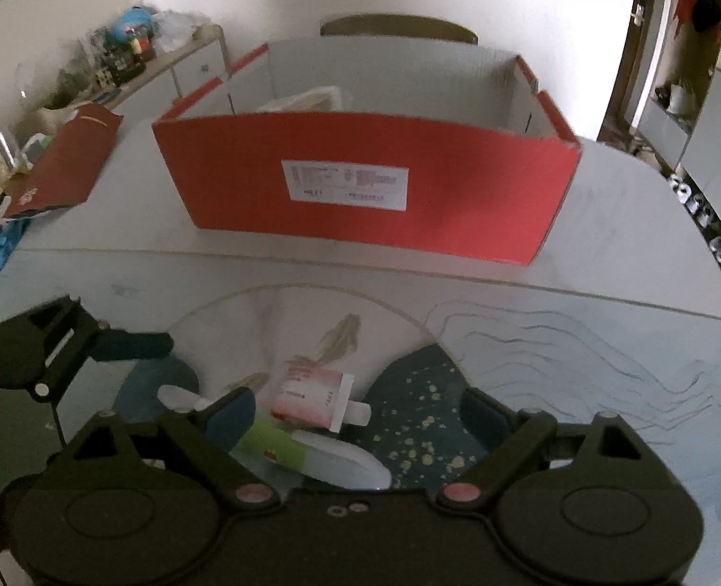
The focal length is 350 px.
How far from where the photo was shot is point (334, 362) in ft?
0.678

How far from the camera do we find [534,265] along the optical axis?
246 millimetres

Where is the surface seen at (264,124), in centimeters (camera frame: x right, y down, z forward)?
(-5.6, -10.0, 18.6)

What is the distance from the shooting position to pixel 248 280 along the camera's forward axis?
0.248 m

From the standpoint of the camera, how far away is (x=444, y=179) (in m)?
0.198

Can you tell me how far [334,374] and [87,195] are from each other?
429 mm

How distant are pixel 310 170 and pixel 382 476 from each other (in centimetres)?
18.1

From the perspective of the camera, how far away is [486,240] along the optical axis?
0.232 m

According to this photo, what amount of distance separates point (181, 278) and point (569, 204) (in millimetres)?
352

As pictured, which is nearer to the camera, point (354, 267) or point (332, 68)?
point (354, 267)

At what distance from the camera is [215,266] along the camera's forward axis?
25.8cm

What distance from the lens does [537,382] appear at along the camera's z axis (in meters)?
0.191

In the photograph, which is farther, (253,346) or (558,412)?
(253,346)

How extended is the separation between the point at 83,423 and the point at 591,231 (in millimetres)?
442

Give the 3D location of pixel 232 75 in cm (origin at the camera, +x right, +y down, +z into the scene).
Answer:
(-12.0, -20.7, 27.1)

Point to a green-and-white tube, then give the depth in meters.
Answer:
(315, 452), 0.155 meters

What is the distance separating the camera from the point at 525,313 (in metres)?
0.221

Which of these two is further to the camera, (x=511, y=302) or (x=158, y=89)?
(x=158, y=89)
